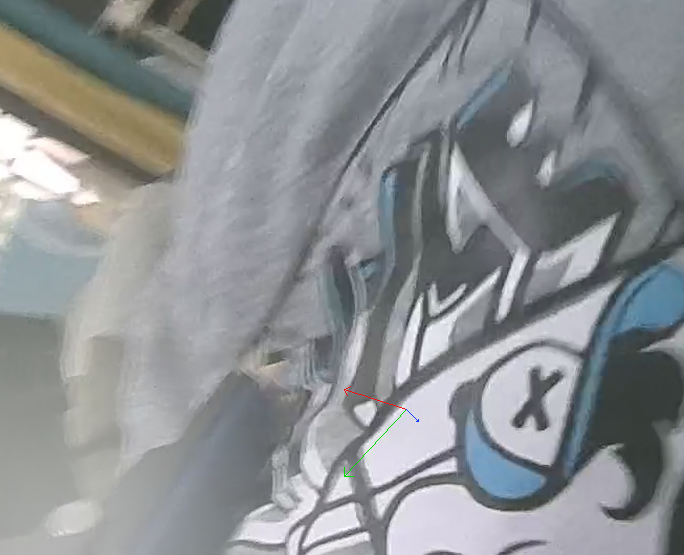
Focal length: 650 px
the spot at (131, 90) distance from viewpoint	1.69m
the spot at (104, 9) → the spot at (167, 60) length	0.30m
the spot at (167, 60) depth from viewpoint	1.70m
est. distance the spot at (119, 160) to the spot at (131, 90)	0.22m
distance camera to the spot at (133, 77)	1.67m
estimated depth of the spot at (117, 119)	1.71m
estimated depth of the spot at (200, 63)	1.69m
